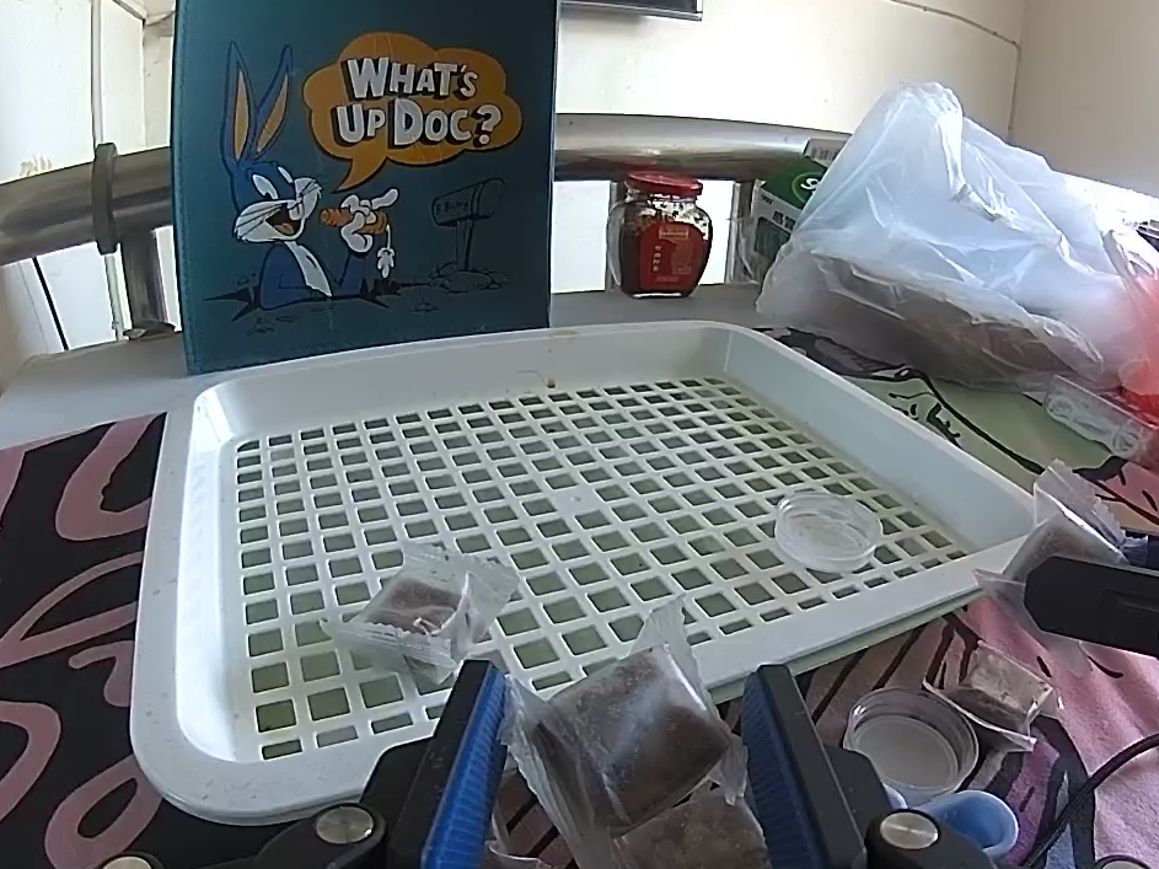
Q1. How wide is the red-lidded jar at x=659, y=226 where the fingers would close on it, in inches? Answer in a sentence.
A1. The width of the red-lidded jar at x=659, y=226 is 3.3 in.

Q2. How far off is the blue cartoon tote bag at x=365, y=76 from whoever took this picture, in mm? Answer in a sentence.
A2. Measured from the camera, the blue cartoon tote bag at x=365, y=76 is 408 mm away.

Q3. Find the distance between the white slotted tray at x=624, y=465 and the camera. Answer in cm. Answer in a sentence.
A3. From where the picture was taken, the white slotted tray at x=624, y=465 is about 32.5 cm away.

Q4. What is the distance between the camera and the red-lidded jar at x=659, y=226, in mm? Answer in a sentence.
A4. Looking through the camera, the red-lidded jar at x=659, y=226 is about 579 mm away.

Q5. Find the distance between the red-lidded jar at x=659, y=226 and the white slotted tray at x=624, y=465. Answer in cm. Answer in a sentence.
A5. The segment joining the red-lidded jar at x=659, y=226 and the white slotted tray at x=624, y=465 has a length of 32.4 cm.

